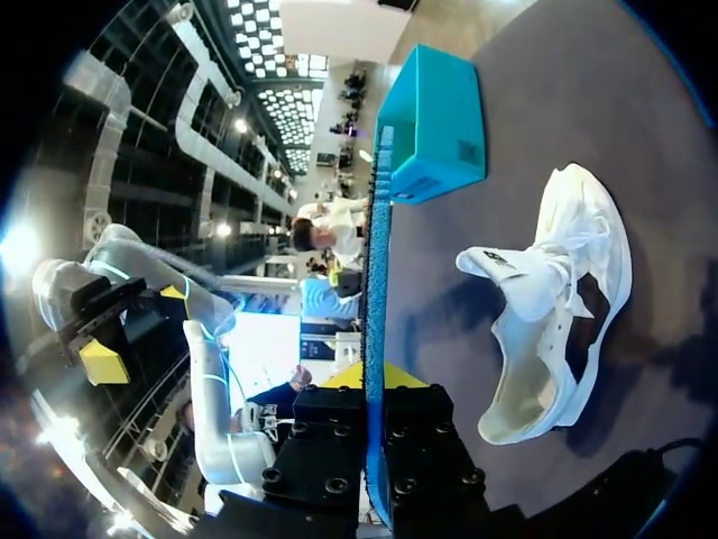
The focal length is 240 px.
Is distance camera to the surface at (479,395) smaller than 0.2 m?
No
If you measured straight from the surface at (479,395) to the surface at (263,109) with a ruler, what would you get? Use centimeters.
932.6 cm
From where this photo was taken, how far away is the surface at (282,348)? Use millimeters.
1771 mm
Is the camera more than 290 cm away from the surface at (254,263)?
Yes
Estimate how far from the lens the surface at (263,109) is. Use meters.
6.104 m
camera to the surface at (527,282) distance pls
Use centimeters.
12.5 cm
